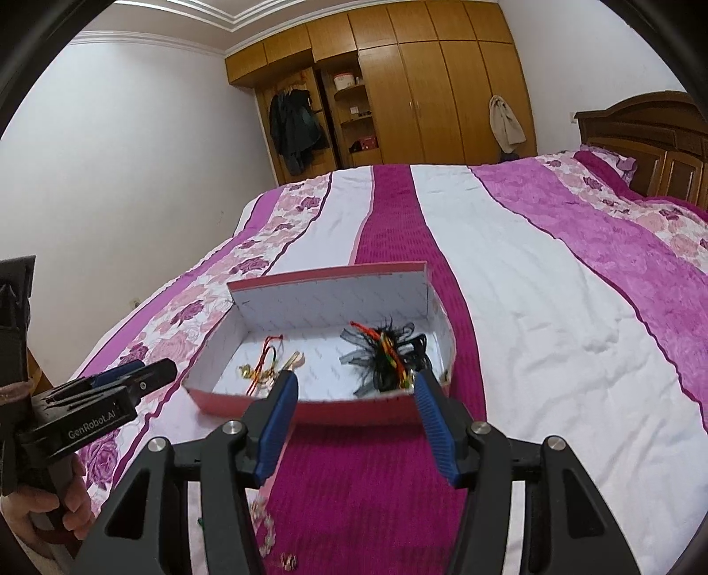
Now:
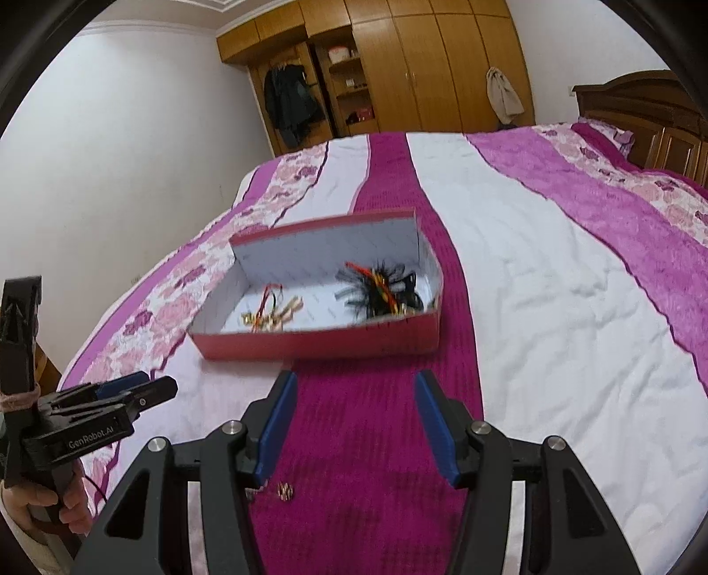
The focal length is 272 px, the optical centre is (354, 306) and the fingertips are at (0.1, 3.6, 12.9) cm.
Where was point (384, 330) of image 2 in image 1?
[392, 403]
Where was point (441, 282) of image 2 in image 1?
[454, 346]
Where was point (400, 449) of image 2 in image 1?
[406, 524]
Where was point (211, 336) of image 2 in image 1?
[207, 393]
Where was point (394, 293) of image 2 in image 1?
[402, 356]
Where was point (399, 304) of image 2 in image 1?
[407, 370]
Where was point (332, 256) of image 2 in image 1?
[336, 307]
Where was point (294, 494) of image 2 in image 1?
[297, 564]
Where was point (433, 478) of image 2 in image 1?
[439, 552]
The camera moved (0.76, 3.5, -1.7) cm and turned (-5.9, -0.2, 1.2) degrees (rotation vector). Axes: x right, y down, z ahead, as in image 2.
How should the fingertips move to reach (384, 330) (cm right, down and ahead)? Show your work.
Same point in image 1: (392, 403)
Lens distortion: too large to triangulate
Depth ≈ 22.7 cm
Right of the camera = (x - centre x) · depth / focal length = (384 - 354) · 22.7 / 272 = 2.5 cm
Down from the camera = (y - centre y) · depth / focal length = (330 - 306) · 22.7 / 272 = 2.0 cm
From the fingertips = (right, down, depth) - fingertips = (2.5, 2.0, 22.7) - (0.1, 3.6, 12.9) = (2.4, -1.6, 9.8) cm
Between the fingers? no
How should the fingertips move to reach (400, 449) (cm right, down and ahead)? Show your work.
Same point in image 1: (406, 524)
Lens distortion: too large to triangulate
Depth ≈ 17.5 cm
Right of the camera ≈ 3.3 cm
Down from the camera ≈ 10.3 cm
From the fingertips = (right, down, depth) - fingertips = (3.3, 10.3, 17.5) - (0.1, 3.6, 12.9) = (3.2, 6.7, 4.6) cm
Between the fingers? no
